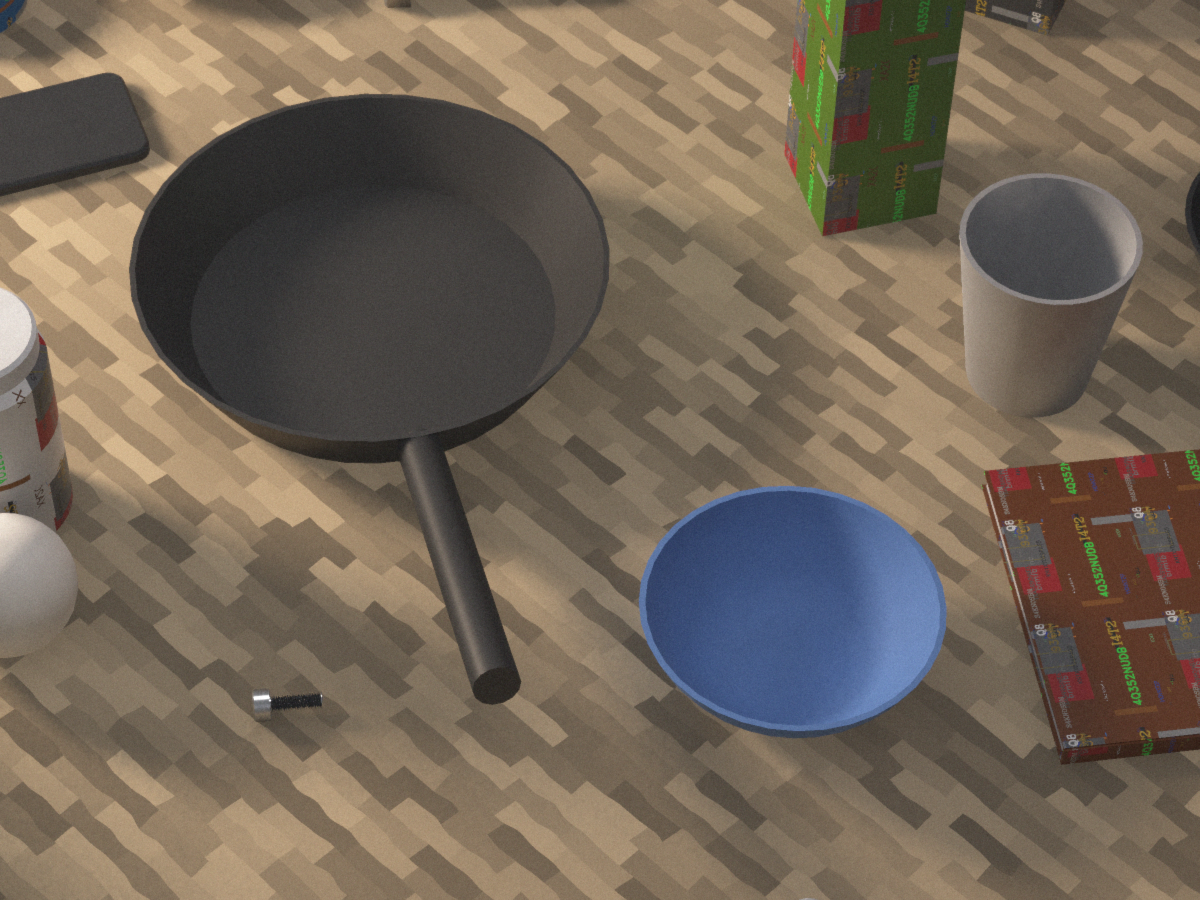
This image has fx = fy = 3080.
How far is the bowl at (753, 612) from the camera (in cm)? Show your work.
Real size ≈ 13.9 cm
Edge pixels: (640, 612), (945, 612)
Size in the image = 945 − 640 = 305 px
Distance = focal length × real size ÷ size in the image = 3080 × 13.9 ÷ 305 = 140.4 cm
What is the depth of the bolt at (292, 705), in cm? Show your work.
Real size ≈ 3.2 cm
Edge pixels: (252, 705), (322, 705)
Size in the image = 322 − 252 = 70 px
Distance = focal length × real size ÷ size in the image = 3080 × 3.2 ÷ 70 = 140.8 cm
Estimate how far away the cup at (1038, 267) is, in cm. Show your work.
Real size ≈ 12.0 cm
Edge pixels: (982, 399), (1077, 178)
Size in the image = √((1077 − 982)² + (399 − 178)²) = 241 px
Distance = focal length × real size ÷ size in the image = 3080 × 12.0 ÷ 241 = 153.4 cm
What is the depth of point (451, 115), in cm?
161.5
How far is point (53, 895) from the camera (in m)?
1.352
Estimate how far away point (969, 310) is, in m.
1.505
